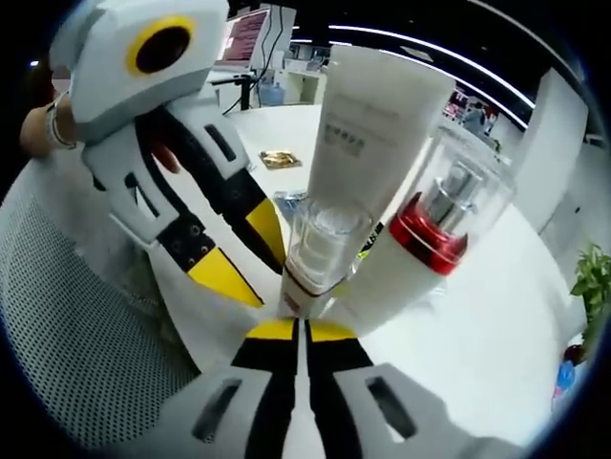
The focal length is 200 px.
Identify whichever of the point at (190, 286) and the point at (382, 295) lies farther from the camera.
the point at (190, 286)

Is the distance from the camera to the point at (211, 147) greater than the distance to the point at (178, 356)?
nope

How much distance lies between the point at (178, 356) and the point at (190, 286), point to point (millimetres)? A rough figure will do.
69 mm

